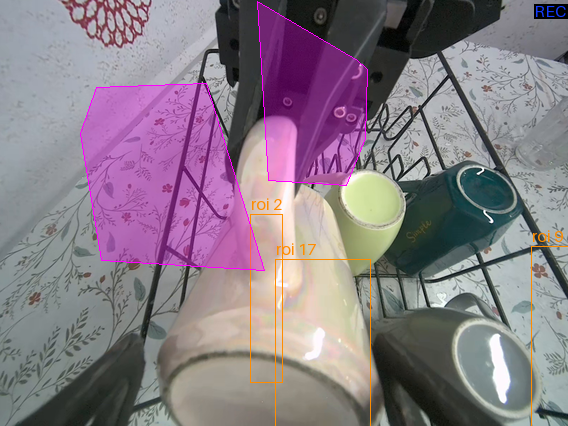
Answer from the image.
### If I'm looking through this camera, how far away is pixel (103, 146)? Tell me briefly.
About 39.4 cm.

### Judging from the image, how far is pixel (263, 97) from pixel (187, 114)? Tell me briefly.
40.0 cm

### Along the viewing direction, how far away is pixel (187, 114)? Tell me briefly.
Roughly 43.8 cm from the viewpoint.

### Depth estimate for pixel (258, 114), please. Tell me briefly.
9.7 cm, roughly.

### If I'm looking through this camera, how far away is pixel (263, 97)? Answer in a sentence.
It's roughly 10.3 cm from the lens.

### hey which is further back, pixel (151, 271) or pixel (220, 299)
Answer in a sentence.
Pixel (151, 271) is further.

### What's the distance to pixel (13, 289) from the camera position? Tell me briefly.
Estimated at 28.2 cm.

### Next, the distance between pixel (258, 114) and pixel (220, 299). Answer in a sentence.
I'd say 6.8 cm.

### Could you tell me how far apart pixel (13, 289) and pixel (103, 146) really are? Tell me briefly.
Approximately 23.8 cm.

